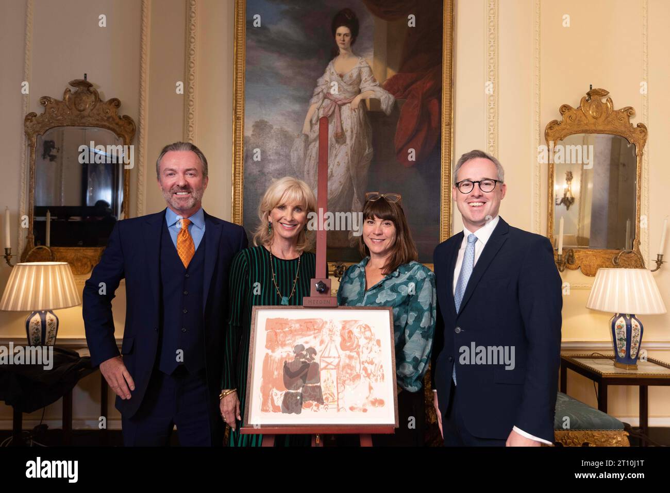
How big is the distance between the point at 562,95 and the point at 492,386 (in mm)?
3577

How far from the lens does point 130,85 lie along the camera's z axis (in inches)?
158

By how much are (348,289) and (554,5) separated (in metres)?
3.94

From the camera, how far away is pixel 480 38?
14.0 ft

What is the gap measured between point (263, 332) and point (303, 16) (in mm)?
3416

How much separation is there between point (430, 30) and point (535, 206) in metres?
2.00

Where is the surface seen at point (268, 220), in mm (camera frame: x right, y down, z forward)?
(-346, -135, 2248)

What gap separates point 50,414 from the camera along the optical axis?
3.93 m

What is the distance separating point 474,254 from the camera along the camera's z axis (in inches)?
78.1

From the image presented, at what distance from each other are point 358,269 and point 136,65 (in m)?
3.18

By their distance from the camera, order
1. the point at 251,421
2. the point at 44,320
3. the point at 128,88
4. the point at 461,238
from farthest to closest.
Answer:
1. the point at 128,88
2. the point at 44,320
3. the point at 461,238
4. the point at 251,421

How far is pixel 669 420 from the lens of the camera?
13.9ft

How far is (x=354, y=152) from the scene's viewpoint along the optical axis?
4.10 metres

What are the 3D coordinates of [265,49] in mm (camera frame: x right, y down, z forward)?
(-662, -1866, 4074)

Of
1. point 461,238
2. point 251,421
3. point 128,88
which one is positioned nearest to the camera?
point 251,421

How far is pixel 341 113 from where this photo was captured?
4.09 meters

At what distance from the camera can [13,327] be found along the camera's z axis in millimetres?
3934

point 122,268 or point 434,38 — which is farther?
point 434,38

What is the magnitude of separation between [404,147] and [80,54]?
123 inches

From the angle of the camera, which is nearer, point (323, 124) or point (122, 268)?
point (323, 124)

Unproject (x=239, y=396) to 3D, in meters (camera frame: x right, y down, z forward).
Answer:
(-0.47, 0.74, 2.12)

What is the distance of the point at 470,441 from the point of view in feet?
6.12

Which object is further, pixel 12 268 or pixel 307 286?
pixel 12 268
